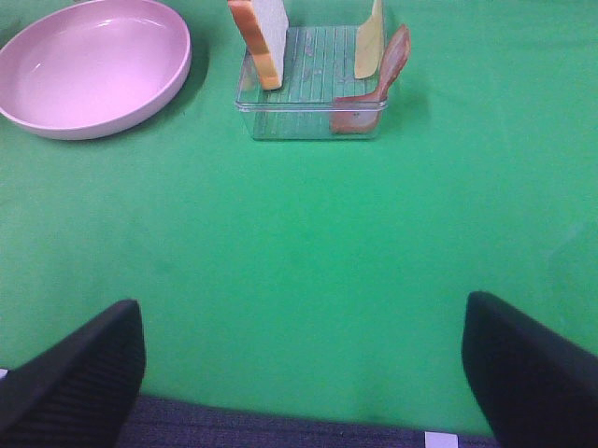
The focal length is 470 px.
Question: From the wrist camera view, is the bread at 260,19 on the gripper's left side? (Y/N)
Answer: Y

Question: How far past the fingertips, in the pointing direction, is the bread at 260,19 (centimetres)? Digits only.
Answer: 34.9

